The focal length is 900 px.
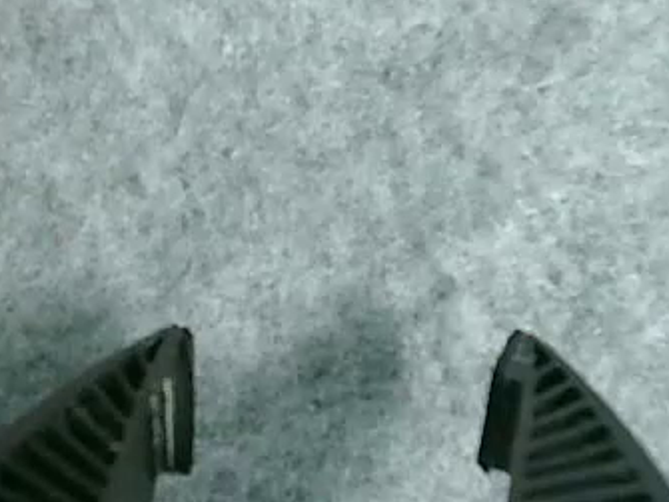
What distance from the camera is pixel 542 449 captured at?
4.26 inches

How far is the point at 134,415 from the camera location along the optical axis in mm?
107

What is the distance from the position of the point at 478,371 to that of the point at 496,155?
37 mm

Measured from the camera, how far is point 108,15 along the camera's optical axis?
0.541 ft

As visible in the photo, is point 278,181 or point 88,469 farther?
point 278,181

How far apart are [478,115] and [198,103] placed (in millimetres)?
50

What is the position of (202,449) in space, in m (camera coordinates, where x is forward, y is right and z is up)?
(0.149, -0.022, -0.032)

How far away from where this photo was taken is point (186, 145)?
6.29 inches

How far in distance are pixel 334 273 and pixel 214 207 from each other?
2.4 cm

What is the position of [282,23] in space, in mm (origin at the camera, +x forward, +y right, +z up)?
(164, -10, 42)

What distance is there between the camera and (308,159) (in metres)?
0.159

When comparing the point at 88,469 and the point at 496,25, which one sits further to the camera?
the point at 496,25

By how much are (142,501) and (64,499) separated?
0.063ft

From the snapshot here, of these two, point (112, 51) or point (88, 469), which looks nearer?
point (88, 469)

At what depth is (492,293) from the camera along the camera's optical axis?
154mm

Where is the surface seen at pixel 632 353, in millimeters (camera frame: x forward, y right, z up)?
(151, 47, -16)

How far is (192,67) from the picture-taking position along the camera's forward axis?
163 mm

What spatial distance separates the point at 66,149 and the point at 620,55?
100 millimetres

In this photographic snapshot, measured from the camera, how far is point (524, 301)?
6.03 inches

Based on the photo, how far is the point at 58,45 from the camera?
0.164 metres

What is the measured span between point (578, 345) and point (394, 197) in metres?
0.038
